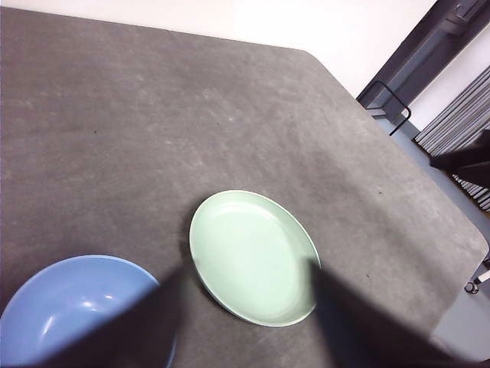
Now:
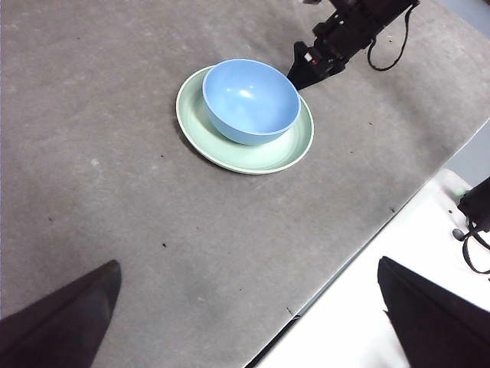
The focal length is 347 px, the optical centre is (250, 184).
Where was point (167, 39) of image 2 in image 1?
[185, 151]
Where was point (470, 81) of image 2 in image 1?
[447, 245]
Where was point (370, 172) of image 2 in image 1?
hidden
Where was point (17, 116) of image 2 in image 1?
[6, 209]
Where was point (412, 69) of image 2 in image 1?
[399, 224]
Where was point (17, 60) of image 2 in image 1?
[23, 142]
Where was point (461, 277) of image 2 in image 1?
out of view
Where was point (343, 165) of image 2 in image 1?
hidden
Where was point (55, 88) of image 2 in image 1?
[59, 184]
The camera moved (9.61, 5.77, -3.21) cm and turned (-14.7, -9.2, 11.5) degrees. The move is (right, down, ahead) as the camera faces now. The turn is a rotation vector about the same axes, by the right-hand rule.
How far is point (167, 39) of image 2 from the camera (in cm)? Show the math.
Match in image 1: (185, 151)
Lens distortion: small
Corrected for the turn = (185, 151) rotated by (14.7, 9.2, -11.5) degrees = (225, 68)
Shift in x = 225 - 167 = 58 px
Pixels from centre = 225 - 250 = -25 px
Depth = (focal length * move right - pixels from centre * move ahead) / shift = (347 * 9.61 - (-25) * (-3.21)) / 58 = (3334.67 - 80.25) / 58 = 3254.42 / 58 = 56.1 cm
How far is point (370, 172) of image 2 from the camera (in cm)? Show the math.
Match in image 1: hidden, so can't triangulate
Estimated depth: about 52.9 cm
